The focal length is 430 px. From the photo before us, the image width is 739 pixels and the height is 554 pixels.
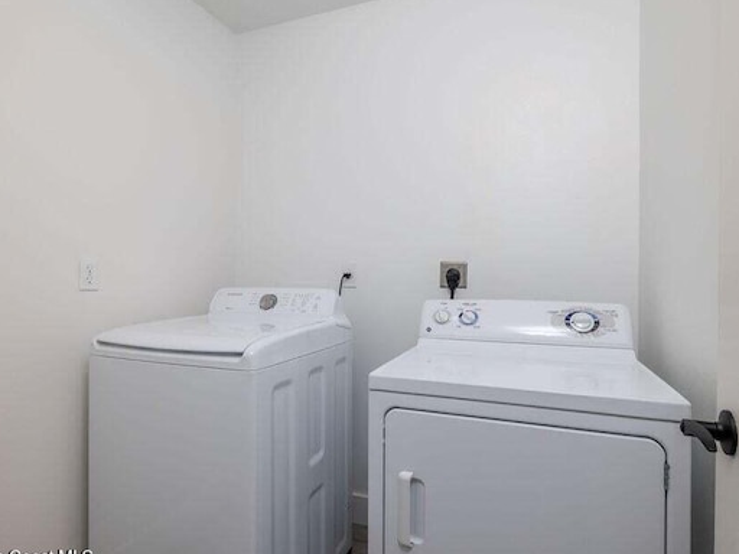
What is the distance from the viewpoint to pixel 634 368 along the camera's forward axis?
1.22m

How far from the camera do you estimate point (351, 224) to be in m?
1.96

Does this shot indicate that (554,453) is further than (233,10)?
No

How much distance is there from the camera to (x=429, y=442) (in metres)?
1.01

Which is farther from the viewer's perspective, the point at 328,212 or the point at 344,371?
the point at 328,212

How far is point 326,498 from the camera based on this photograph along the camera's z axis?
151 centimetres

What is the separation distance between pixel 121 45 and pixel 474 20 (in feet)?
4.58

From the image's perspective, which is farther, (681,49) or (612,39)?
(612,39)

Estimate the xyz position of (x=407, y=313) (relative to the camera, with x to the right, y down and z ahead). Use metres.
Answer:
(0.16, 0.16, 1.86)

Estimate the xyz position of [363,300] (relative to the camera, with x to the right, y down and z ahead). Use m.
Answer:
(-0.03, 0.11, 1.93)

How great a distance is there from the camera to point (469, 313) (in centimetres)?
150

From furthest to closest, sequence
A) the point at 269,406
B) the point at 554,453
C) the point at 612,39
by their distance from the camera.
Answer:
1. the point at 612,39
2. the point at 269,406
3. the point at 554,453

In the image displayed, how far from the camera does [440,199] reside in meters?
1.83

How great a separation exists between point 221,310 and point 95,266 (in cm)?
50

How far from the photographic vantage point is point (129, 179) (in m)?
1.59

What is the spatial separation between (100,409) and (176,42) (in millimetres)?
1515

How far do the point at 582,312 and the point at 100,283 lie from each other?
1637mm

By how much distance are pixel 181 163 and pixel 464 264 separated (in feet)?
4.25

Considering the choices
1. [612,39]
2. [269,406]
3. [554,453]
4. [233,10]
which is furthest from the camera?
[233,10]

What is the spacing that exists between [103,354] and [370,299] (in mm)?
1045

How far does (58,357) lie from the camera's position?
1.34 m

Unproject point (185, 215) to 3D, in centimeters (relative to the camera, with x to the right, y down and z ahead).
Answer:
(-82, -27, 186)

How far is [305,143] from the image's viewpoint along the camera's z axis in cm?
205
